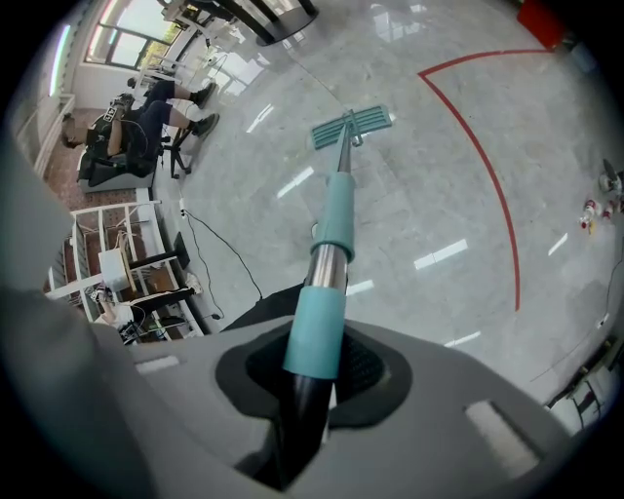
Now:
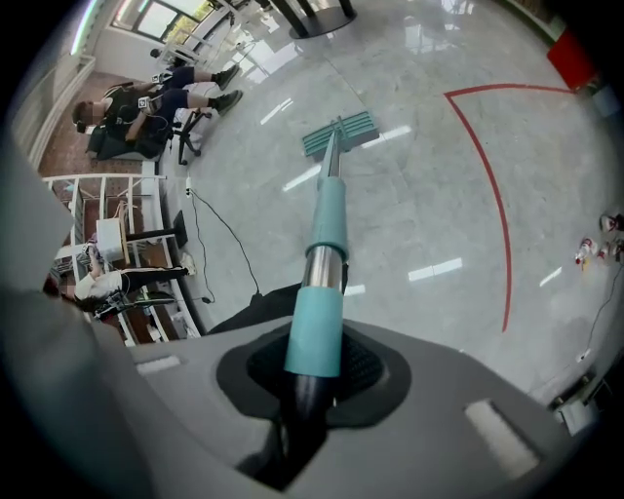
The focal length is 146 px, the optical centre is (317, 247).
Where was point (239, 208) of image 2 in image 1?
[233, 221]
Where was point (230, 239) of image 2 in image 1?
[229, 253]
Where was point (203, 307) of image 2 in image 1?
[214, 324]
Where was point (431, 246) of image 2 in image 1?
[428, 233]
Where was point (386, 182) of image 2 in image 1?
[372, 174]
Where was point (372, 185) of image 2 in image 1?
[358, 180]
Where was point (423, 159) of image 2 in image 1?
[406, 144]
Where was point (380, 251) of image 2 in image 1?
[376, 246]
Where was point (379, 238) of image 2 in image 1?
[373, 232]
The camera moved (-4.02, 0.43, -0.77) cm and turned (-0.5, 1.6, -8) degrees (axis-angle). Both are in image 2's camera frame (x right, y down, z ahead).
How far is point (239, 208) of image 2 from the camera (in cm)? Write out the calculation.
Match in image 1: (233, 221)
Lens distortion: too large to triangulate
Estimated depth ≈ 84.6 cm
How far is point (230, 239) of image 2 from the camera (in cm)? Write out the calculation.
Match in image 1: (229, 253)
Lens distortion: too large to triangulate
Estimated depth ≈ 92.9 cm
